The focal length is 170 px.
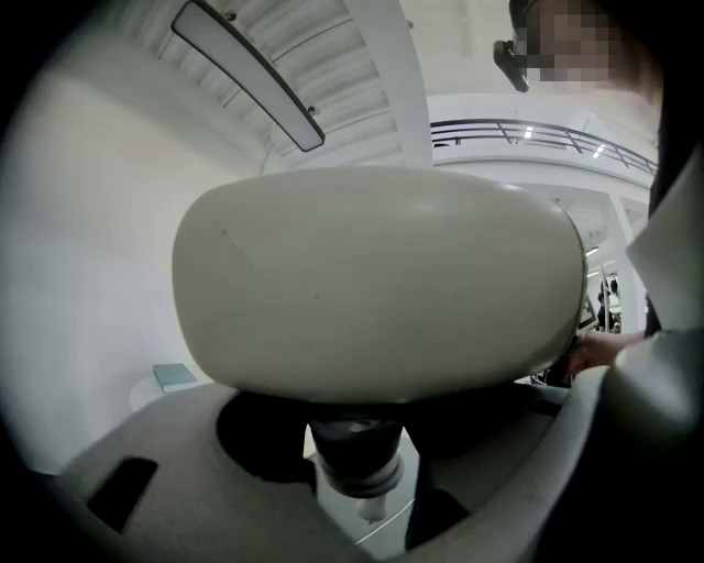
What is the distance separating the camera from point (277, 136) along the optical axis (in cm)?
116.8

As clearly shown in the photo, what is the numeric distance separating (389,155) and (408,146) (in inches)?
12.41

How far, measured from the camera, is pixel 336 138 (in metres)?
1.226

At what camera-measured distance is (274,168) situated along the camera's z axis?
1.330m

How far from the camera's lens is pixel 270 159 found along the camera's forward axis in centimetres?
126.8

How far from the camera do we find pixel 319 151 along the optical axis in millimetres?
1373

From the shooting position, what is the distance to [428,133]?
0.958m

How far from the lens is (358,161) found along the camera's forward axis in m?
1.499

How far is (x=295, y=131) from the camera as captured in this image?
826mm

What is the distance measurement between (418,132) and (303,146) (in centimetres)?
88.0

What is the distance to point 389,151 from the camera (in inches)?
53.05

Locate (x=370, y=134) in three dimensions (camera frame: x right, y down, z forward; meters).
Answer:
(0.160, -1.286, 1.183)

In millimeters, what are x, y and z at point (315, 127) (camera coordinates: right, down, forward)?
(-234, -980, 823)

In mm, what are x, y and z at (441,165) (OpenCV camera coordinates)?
(953, -1224, 1434)
